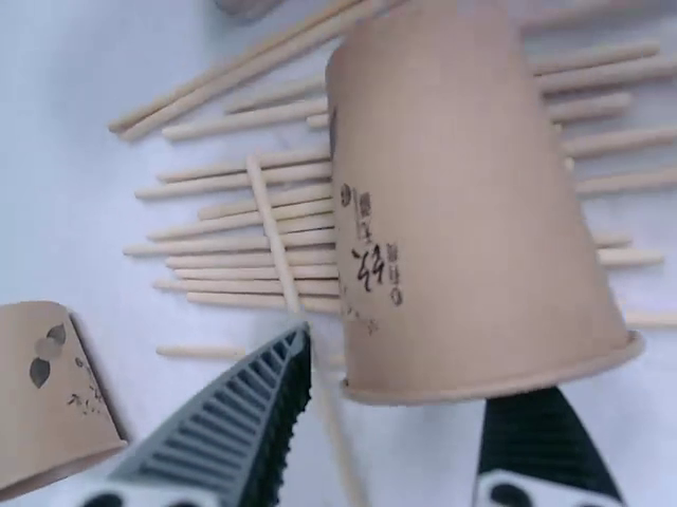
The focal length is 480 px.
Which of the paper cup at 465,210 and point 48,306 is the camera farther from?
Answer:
Point 48,306.
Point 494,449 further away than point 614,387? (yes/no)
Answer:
No.
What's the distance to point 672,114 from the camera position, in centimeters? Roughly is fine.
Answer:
13 cm.
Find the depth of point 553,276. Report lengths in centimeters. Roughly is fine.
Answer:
10 cm.
